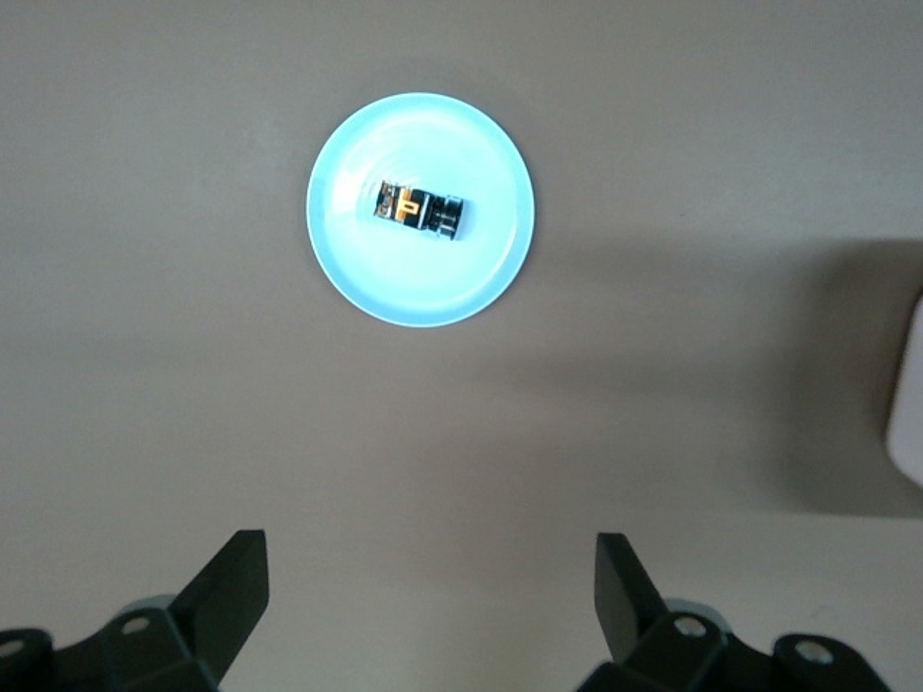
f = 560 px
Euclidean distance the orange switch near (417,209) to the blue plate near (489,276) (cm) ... 8
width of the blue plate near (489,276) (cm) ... 19
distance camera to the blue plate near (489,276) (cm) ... 48
